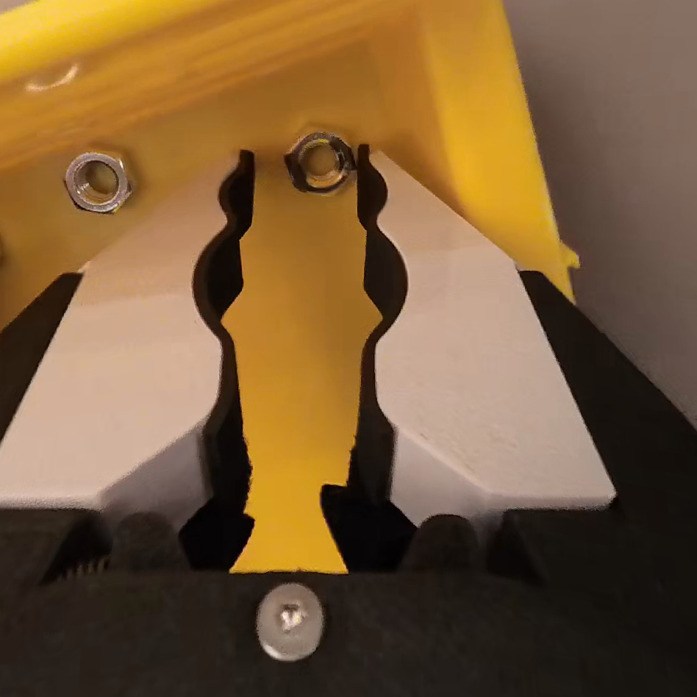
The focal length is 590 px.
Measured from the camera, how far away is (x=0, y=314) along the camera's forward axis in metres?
0.164

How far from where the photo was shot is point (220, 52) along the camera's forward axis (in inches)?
2.93

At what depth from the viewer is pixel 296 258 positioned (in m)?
0.163

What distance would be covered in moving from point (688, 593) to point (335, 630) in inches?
1.32

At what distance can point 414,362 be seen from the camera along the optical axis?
0.270 ft

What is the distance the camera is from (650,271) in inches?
6.99

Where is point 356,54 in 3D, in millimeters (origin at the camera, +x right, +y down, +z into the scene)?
(2, -74, 137)

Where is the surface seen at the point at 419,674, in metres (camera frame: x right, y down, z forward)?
(0.005, 0.024, 0.055)

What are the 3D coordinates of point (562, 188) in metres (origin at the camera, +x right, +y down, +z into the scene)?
(0.059, -0.046, 0.162)

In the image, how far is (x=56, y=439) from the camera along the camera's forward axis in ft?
0.237

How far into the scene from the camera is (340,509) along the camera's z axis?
20.7cm

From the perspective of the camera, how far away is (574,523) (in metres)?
0.069

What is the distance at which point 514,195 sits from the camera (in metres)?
0.112
